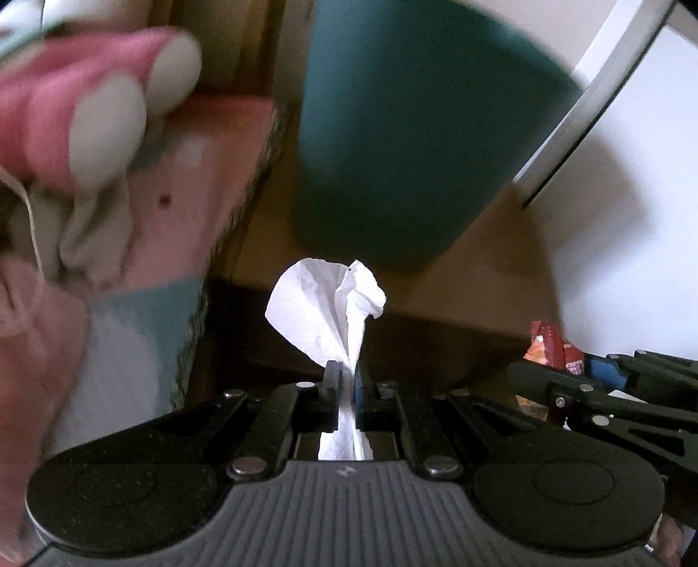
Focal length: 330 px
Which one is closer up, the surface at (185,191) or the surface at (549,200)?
The surface at (185,191).
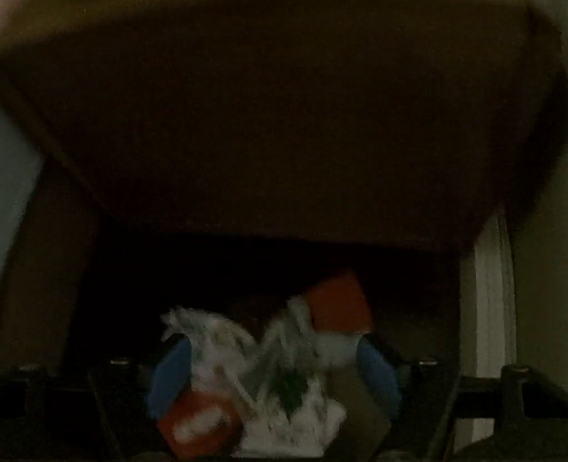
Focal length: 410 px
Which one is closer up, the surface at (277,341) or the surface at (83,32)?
The surface at (83,32).
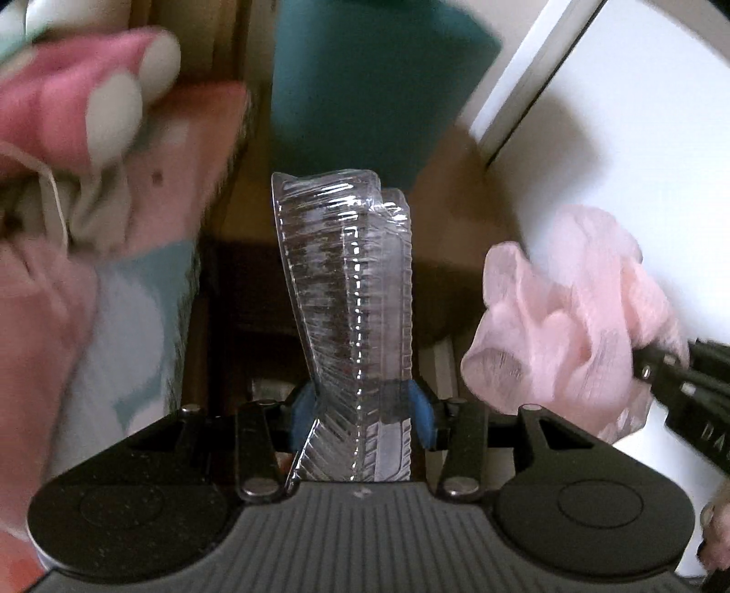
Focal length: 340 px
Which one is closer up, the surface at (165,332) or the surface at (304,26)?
The surface at (304,26).
